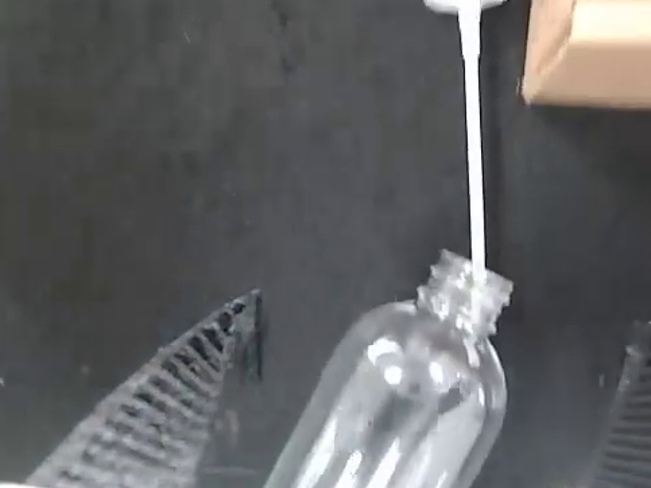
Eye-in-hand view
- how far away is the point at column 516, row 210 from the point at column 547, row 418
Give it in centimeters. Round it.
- Around 6 centimeters.
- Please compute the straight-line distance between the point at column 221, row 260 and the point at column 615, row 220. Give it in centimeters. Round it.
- Around 11 centimeters.
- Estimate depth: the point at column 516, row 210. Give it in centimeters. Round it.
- Around 16 centimeters.
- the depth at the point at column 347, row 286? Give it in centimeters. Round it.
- Around 17 centimeters.
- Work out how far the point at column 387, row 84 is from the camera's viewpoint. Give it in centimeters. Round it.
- Around 17 centimeters.
